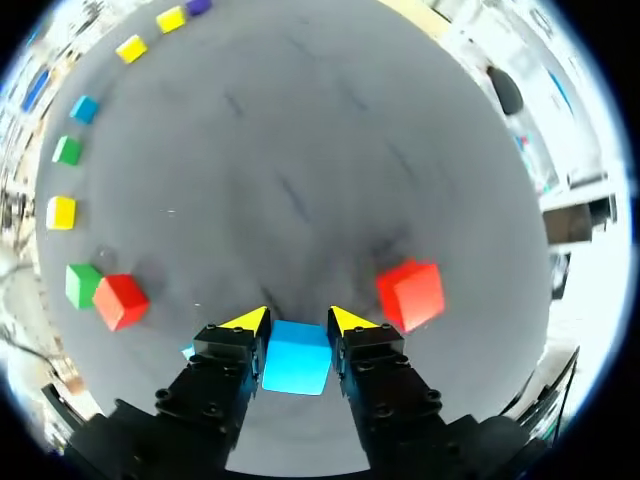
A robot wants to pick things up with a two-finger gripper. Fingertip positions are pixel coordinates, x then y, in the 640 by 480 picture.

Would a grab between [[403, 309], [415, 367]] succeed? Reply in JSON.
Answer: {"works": false, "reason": "finger_hits_object"}

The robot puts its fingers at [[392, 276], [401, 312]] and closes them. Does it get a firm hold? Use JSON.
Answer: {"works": false, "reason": "too_narrow"}

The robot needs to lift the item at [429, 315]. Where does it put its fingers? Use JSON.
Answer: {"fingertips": [[394, 246], [410, 330]]}

